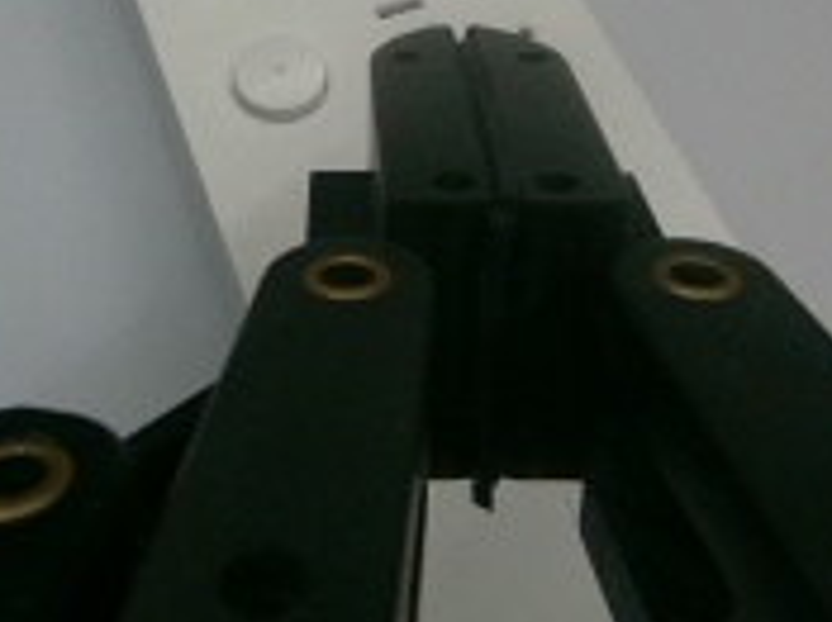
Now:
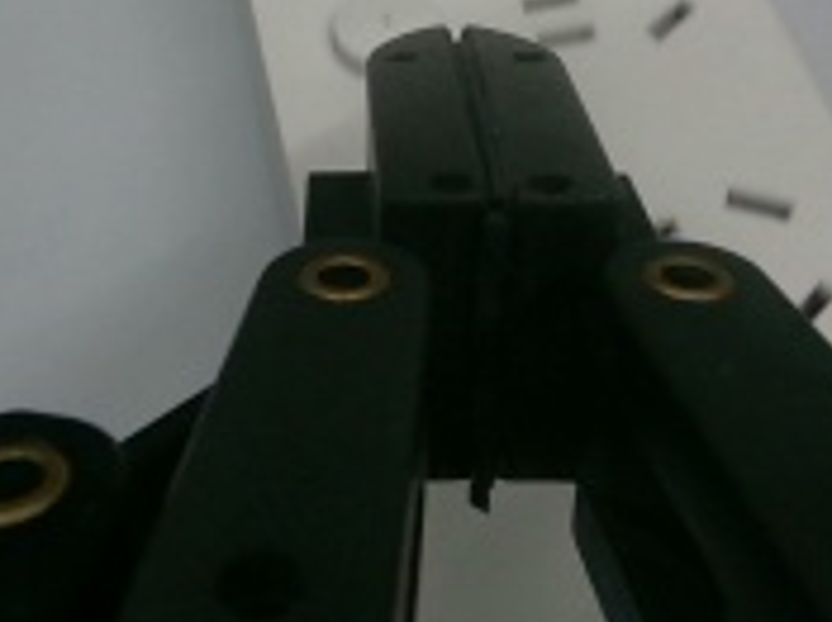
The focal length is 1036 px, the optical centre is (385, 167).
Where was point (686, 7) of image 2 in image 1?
out of view
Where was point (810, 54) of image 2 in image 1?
out of view
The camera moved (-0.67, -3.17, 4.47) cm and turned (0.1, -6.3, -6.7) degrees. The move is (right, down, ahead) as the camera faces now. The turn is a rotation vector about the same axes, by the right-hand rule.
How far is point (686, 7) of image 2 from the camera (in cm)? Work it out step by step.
Same point in image 1: out of view, so can't triangulate
Estimated depth ≈ 14.0 cm
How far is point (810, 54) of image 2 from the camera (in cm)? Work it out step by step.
Same point in image 1: out of view, so can't triangulate
Estimated depth ≈ 17.4 cm
